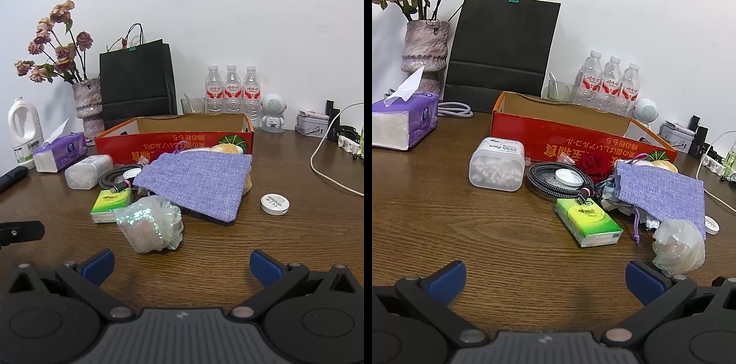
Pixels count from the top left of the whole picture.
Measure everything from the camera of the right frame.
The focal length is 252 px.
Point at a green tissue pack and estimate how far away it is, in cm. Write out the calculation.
Pixel: (588, 222)
Opposite edges: (562, 198), (608, 244)
Span in the image = √((608 − 562)² + (244 − 198)²) = 65 px
Actual span ≈ 7.1 cm
Distance = focal length × actual span ÷ span in the image = 252 × 7.1 ÷ 65 = 27.5 cm
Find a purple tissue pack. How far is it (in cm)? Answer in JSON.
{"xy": [398, 124], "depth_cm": 31.6}
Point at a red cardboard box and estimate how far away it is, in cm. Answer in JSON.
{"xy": [581, 137], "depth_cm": 37.9}
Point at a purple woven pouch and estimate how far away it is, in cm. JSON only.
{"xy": [662, 190], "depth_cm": 31.2}
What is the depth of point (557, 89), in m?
0.69
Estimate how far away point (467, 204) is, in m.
0.27
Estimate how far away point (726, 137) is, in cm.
82.3
